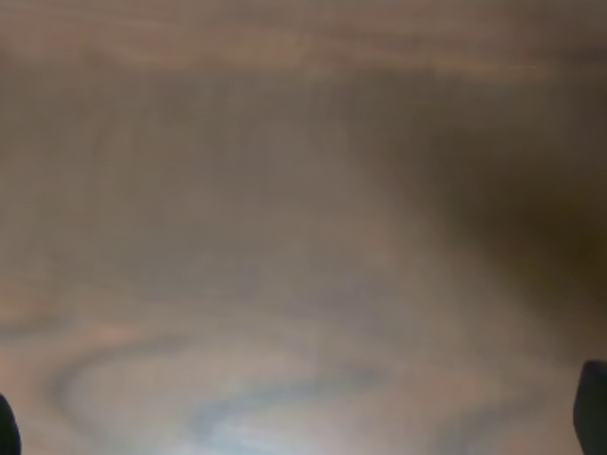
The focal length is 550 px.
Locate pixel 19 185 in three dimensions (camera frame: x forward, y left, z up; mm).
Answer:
(372, 198, 30)

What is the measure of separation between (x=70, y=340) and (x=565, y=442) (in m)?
0.310

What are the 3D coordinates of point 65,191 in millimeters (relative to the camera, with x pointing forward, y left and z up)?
(366, 162, 24)

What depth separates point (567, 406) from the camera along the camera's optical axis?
93mm

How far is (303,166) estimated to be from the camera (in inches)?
13.54

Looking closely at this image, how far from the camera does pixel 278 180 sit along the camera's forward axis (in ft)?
1.129

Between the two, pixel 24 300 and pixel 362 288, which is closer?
pixel 362 288

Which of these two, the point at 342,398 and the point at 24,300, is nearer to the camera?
the point at 342,398

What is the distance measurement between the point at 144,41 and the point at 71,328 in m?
0.206

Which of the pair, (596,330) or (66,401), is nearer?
(596,330)

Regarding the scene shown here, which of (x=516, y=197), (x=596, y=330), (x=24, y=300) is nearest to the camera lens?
(x=596, y=330)

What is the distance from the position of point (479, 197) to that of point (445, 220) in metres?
0.024

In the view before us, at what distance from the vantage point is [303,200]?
0.338m

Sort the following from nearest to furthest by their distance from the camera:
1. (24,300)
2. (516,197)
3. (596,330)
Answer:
1. (596,330)
2. (516,197)
3. (24,300)

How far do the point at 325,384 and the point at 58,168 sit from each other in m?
0.232

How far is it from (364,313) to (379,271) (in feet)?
0.085

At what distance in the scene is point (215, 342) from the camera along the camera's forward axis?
32.2 centimetres

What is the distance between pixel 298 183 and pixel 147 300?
0.387 ft

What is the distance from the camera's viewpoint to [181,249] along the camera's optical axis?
342 mm

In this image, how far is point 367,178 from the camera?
13.22 inches

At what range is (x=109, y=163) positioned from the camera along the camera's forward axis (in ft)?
1.201

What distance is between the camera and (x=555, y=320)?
0.977 feet

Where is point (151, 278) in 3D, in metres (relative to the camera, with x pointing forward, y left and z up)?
(0.339, 0.095, -0.032)
